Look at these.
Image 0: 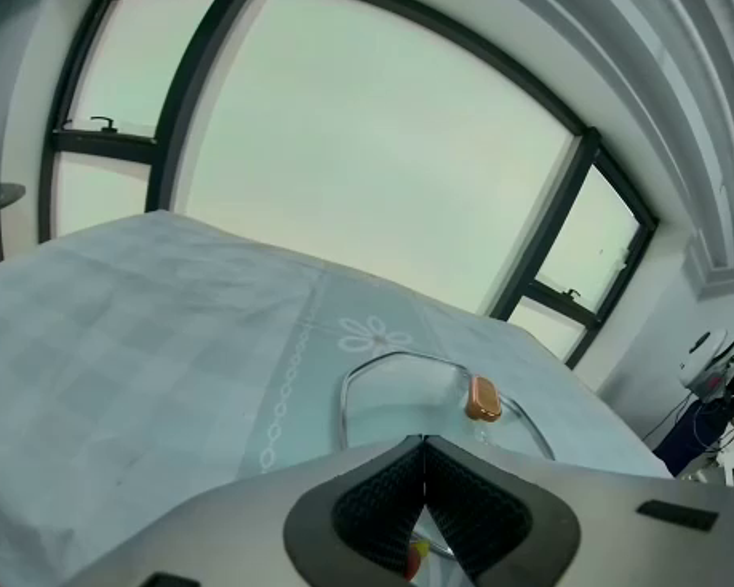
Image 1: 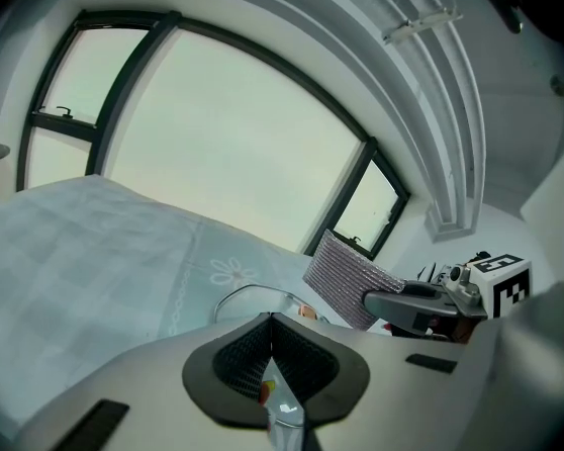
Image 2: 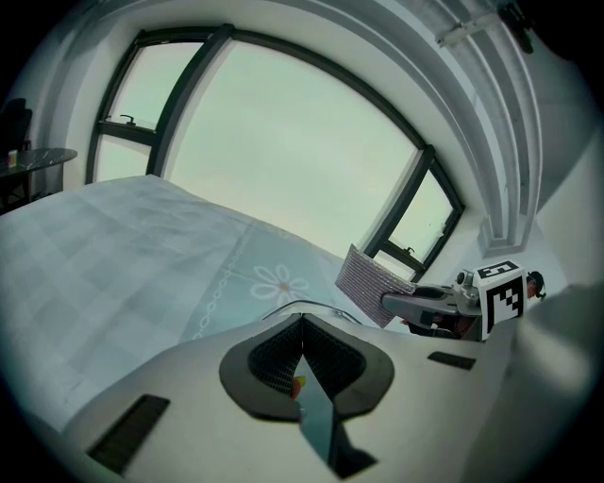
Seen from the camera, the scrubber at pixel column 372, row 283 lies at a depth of 8.2in.
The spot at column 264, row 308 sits 9.1in from the camera.
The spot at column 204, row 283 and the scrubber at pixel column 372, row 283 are 10.8in apart.
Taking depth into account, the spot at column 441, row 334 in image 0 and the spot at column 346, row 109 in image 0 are 36.2in apart.
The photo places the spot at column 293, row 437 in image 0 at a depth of 7.9in.
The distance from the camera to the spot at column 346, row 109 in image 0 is 33.5in.
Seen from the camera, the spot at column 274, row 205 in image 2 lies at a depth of 35.9in.
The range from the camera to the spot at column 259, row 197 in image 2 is 34.6in.
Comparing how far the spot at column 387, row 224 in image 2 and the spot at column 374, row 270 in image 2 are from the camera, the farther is the spot at column 387, row 224 in image 2.
